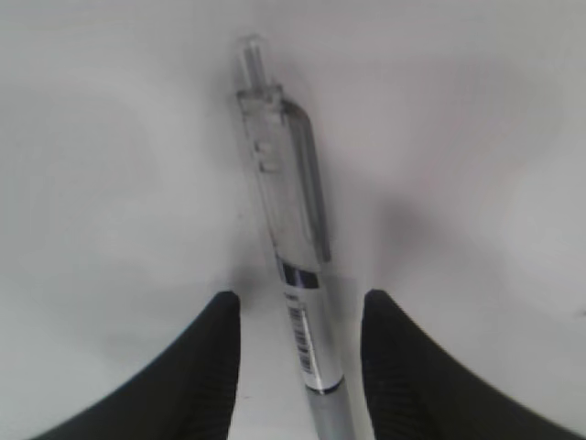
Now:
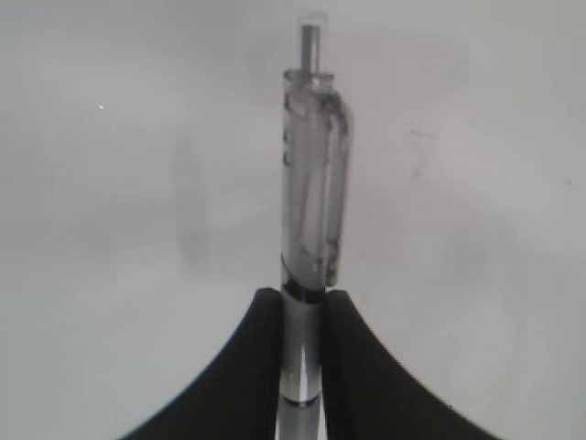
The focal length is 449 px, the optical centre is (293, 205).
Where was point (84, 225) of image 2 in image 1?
[78, 175]
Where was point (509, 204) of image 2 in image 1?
out of view
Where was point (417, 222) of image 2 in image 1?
[554, 376]
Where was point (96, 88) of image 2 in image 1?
out of view
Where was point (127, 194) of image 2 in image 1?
[167, 158]
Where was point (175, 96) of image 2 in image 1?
[318, 37]
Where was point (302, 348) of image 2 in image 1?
moved
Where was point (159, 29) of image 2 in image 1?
out of view
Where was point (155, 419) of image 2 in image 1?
on the gripper
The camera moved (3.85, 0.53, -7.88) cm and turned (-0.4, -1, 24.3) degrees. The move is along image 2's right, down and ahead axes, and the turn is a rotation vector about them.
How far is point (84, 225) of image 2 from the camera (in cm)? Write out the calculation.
In image 1: (78, 175)
Lens distortion: small
Without the rotation = (78, 175) rotated by (0.4, 1, -24.3) degrees = (93, 261)
Disparity in y = 261 − 225 = 36 px
Pixels from centre = 261 − 205 = 56 px
Depth = (focal length × move down − pixels from centre × move ahead) ÷ disparity = (449 × 0.53 − 56 × (-7.88)) ÷ 36 = (237.97 − (-441.28)) ÷ 36 = 679.25 ÷ 36 = 18.9 cm
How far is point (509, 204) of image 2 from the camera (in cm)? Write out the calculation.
In image 1: out of view, so can't triangulate
Estimated depth ≈ 22.7 cm
